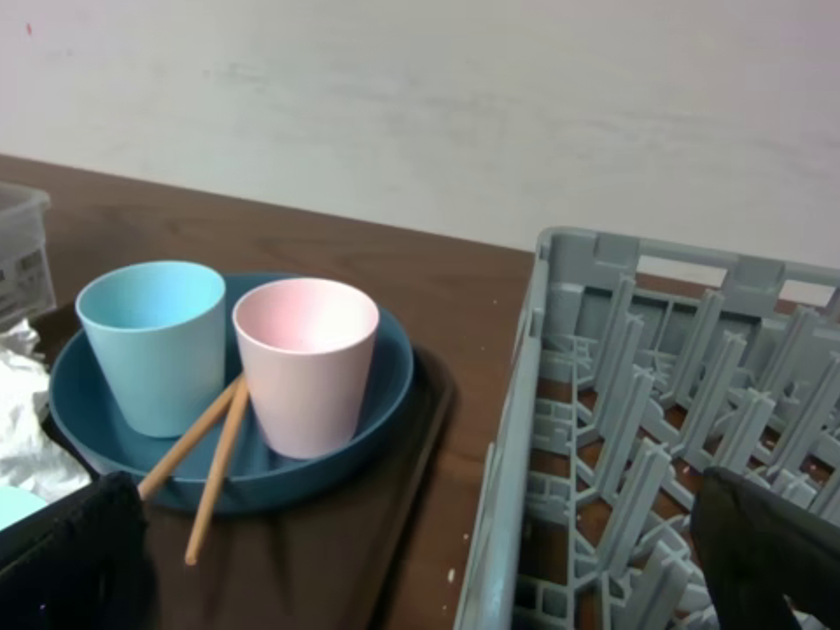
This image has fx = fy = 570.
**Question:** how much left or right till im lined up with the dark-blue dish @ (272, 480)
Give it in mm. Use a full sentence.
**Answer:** The left/right displacement of the dark-blue dish @ (272, 480) relative to the tool tip is 63 mm left.

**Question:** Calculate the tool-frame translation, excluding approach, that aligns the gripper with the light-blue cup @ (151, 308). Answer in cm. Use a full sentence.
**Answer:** In the gripper frame, pointing the fingers straight at the light-blue cup @ (151, 308) calls for a shift of 15.0 cm left and 6.5 cm down.

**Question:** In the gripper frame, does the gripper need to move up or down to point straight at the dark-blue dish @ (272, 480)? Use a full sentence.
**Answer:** In the gripper's own frame, pointing straight at the dark-blue dish @ (272, 480) requires the gripper to move down.

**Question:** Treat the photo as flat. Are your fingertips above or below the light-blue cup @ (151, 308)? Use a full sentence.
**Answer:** In the photo, the fingertips are below the light-blue cup @ (151, 308).

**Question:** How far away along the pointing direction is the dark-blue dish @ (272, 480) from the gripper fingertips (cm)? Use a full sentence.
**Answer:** Depth-wise, along the approach, the dark-blue dish @ (272, 480) lies in front of the fingers by 13.7 cm.

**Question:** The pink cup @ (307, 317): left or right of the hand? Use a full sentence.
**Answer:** To center on the pink cup @ (307, 317), the arm must translate left.

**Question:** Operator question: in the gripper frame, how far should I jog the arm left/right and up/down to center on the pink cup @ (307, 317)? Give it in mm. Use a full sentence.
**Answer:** The sideways and vertical offset from the gripper's axis to the pink cup @ (307, 317) is 57 mm left and 67 mm down.

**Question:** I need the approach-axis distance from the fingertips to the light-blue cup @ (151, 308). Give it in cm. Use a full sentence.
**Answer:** The approach depth from the fingertips to the light-blue cup @ (151, 308) is about 23.0 cm.

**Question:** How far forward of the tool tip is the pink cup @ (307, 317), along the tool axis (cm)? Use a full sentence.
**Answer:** The along-axis distance from the fingertips to the pink cup @ (307, 317) works out to 22.5 cm.

